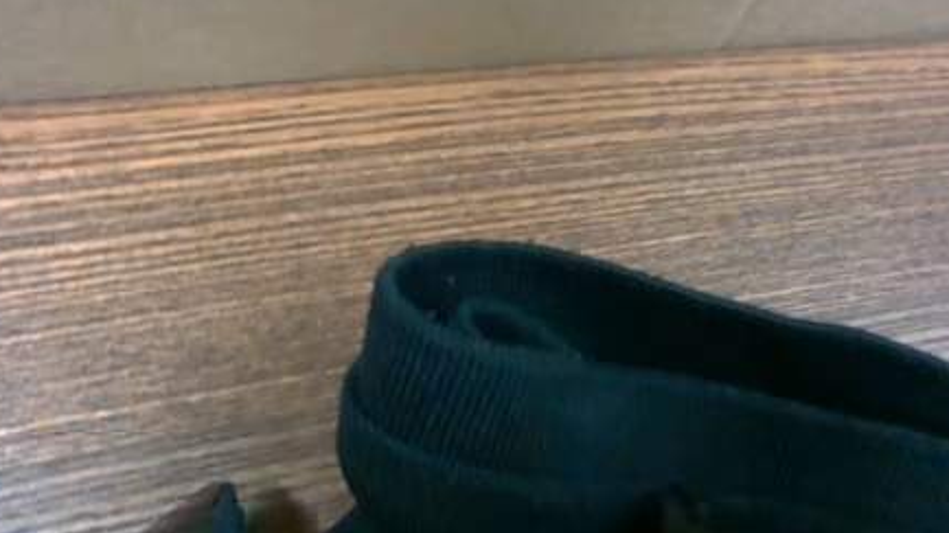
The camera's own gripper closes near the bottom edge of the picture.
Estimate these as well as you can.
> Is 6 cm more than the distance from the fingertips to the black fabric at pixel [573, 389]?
Yes.
